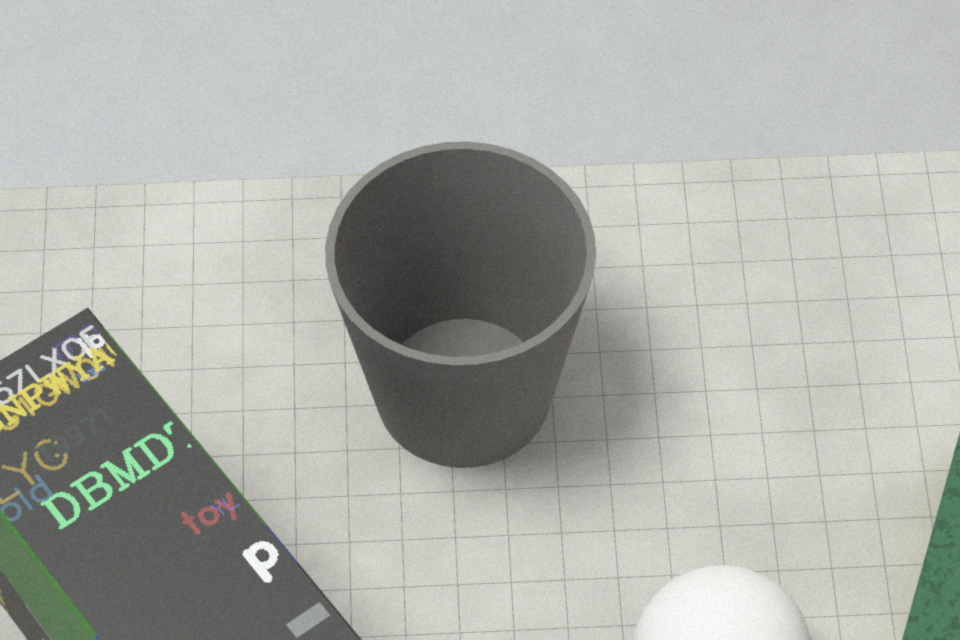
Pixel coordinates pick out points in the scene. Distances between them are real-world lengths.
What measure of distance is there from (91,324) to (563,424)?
181 mm

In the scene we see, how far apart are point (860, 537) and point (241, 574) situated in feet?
0.755

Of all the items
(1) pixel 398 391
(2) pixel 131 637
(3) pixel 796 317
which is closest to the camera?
(2) pixel 131 637

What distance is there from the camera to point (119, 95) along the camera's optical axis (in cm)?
207.9

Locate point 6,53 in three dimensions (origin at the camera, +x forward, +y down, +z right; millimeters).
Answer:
(2101, -197, -351)

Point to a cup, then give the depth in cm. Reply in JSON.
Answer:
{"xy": [461, 291], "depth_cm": 97.9}

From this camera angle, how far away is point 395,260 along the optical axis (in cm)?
95.5

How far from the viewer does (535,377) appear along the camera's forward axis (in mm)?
911

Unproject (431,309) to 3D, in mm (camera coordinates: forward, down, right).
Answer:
(983, -4, -17)

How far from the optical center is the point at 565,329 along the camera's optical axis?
35.32 inches

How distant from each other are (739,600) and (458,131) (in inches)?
47.74

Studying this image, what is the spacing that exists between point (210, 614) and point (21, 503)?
2.70 inches

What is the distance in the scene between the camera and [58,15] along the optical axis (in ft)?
6.956

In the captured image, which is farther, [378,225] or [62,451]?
[378,225]

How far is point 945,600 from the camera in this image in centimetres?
90.4

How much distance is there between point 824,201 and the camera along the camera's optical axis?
102.1 cm

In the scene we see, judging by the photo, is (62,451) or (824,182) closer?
(62,451)

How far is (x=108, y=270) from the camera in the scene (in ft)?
3.303
